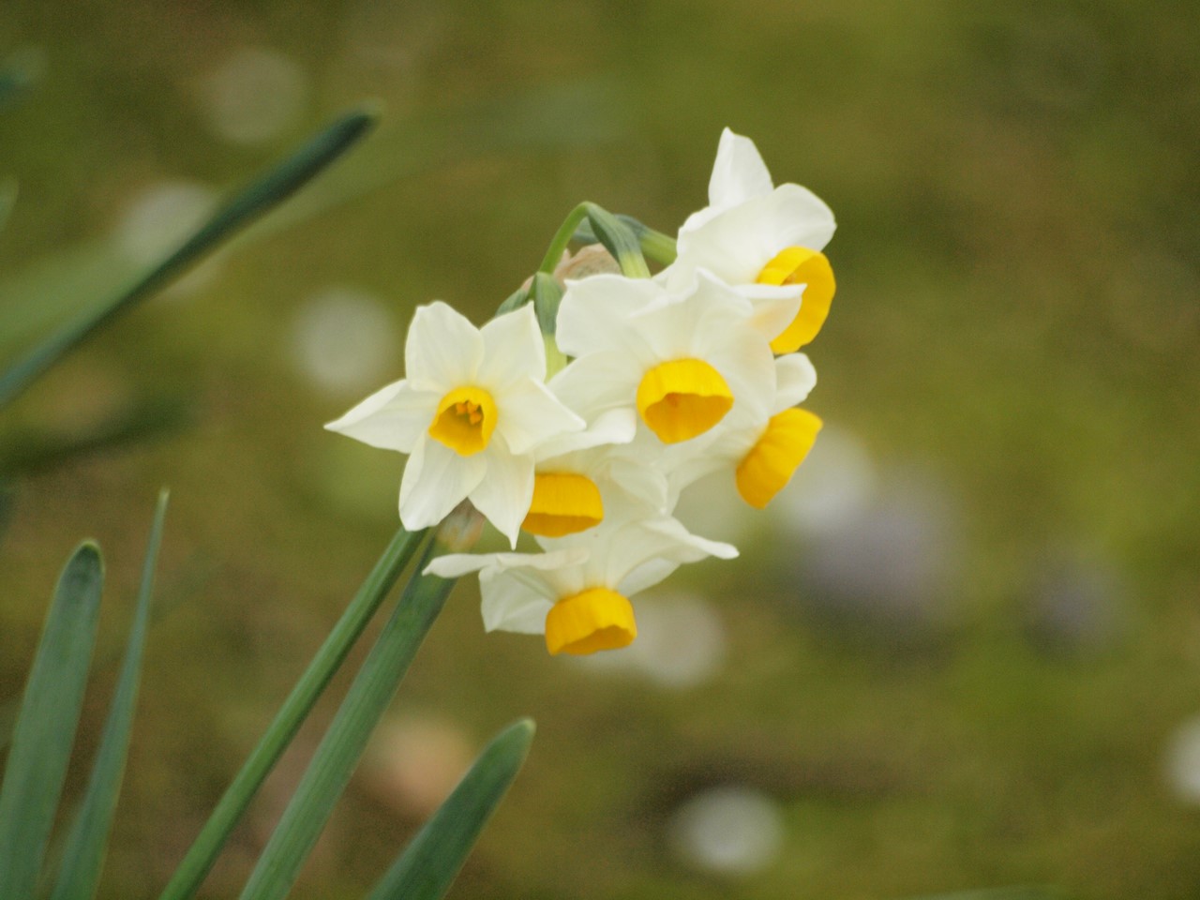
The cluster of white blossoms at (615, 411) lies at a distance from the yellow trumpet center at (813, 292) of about 1 inch.
